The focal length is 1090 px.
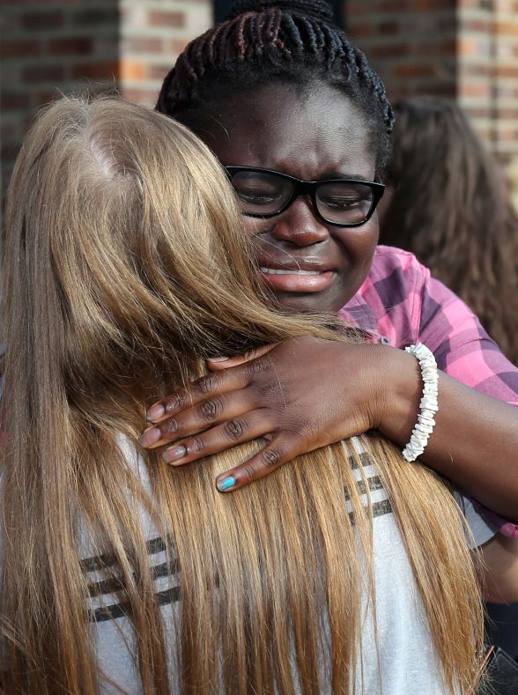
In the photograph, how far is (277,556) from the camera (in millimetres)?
1249

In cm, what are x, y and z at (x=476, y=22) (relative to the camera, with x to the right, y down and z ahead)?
(100, -150, 511)

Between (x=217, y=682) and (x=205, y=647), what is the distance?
0.19 feet

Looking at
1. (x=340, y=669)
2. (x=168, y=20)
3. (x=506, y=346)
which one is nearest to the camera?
(x=340, y=669)

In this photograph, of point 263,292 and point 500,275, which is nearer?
point 263,292

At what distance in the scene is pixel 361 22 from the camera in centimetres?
536

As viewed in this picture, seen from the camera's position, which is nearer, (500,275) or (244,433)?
(244,433)

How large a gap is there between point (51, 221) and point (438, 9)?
4.22 metres

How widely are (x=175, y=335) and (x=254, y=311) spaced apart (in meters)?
0.10

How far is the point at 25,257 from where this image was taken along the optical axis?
1.32 meters

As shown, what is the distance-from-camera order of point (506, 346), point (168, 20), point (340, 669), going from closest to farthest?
point (340, 669) → point (506, 346) → point (168, 20)

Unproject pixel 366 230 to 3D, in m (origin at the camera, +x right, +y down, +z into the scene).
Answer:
(0.16, -0.17, 1.62)

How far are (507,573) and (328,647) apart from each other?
43 centimetres

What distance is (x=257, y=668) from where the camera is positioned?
125 cm

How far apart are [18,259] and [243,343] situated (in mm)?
293

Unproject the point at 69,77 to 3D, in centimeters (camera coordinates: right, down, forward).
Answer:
(-72, -103, 418)

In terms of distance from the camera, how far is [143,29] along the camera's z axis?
398 cm

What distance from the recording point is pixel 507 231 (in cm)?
310

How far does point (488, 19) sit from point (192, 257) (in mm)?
4303

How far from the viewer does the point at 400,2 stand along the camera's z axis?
5213mm

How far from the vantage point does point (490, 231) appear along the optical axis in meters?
3.07

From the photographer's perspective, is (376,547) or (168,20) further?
(168,20)

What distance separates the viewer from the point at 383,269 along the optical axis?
185 cm
